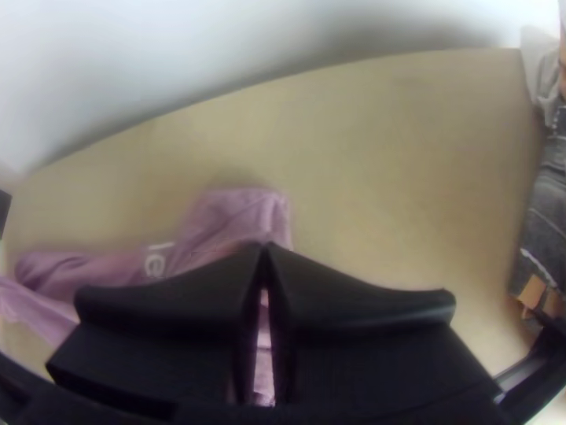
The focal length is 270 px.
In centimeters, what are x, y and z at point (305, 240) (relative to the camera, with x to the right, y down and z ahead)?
(1.6, 2.0, 18.8)

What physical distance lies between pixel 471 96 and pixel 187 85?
16.11 inches

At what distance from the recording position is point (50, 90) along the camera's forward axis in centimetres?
34.4

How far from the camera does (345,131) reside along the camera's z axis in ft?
0.677

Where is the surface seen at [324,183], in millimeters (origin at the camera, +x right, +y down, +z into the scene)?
(31, -21, 198)

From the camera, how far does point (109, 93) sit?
15.19 inches

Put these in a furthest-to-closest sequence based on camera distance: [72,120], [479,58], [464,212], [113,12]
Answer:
[72,120], [113,12], [479,58], [464,212]

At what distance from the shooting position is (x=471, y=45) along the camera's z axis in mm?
295

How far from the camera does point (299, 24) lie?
0.301 m

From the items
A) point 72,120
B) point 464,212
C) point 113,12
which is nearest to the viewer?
point 464,212

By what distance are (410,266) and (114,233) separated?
279 mm

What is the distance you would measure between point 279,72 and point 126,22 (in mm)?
253

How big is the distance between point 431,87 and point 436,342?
228mm

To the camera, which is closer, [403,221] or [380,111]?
[403,221]

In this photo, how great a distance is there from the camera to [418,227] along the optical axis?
0.165 m

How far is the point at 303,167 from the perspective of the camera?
20.8 centimetres

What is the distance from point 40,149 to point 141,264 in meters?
0.673

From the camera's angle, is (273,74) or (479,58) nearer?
(479,58)

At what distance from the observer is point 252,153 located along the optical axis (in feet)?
0.746

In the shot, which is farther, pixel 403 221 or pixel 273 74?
pixel 273 74

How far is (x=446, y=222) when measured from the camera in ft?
0.522

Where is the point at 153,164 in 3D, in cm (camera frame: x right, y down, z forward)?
(-14.0, -4.9, 26.6)

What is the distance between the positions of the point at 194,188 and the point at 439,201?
0.202 m
